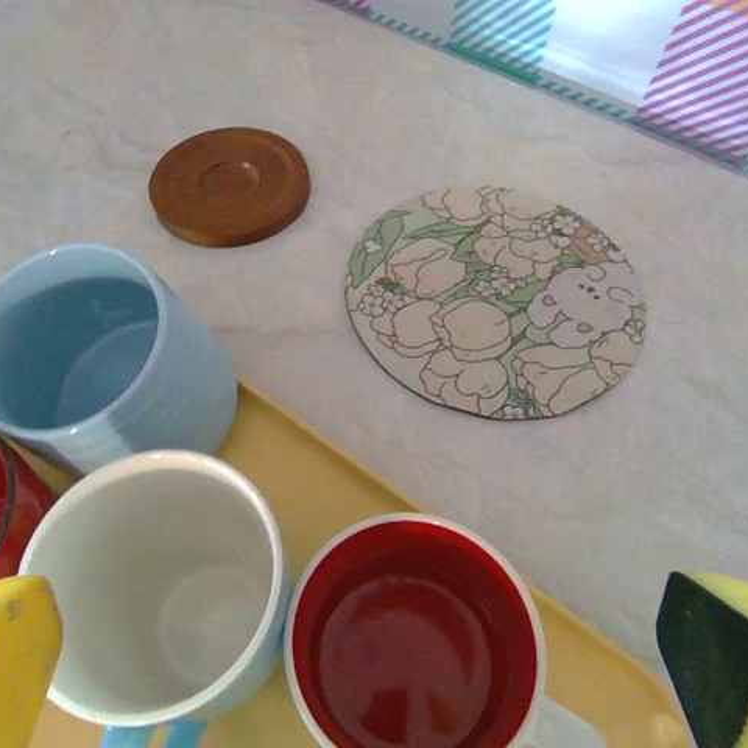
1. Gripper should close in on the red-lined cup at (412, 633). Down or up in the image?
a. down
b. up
a
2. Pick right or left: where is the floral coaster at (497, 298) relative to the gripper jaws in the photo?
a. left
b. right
b
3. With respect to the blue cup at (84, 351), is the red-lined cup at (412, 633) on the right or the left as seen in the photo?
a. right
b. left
a
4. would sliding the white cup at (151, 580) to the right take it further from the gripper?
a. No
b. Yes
a
